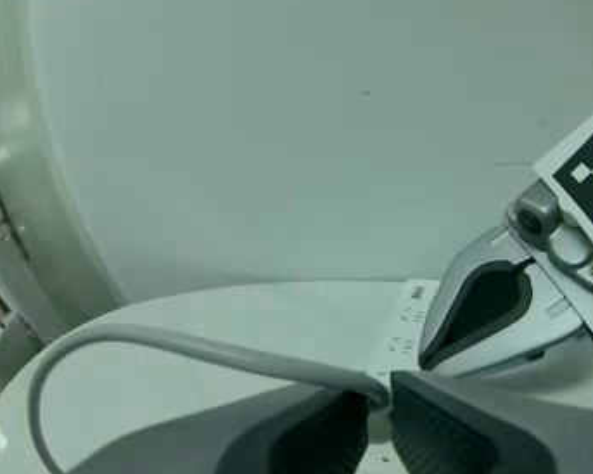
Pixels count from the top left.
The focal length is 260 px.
I'd like the distance from the camera to the point at pixel (412, 308).

around 26.0 cm

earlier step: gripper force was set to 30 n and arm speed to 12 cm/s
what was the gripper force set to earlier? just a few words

30 n

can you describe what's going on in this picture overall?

a gripper with dark padded fingers is reaching over a round, pale table and seems to be pinching the end of a grey cable. a long white strip with sockets lies under it, and another gripper with a black and white marker comes in from the right. the background is a plain, pale wall with a greenish tint.

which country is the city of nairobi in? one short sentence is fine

nairobi is in kenya.

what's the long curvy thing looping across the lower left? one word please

cable

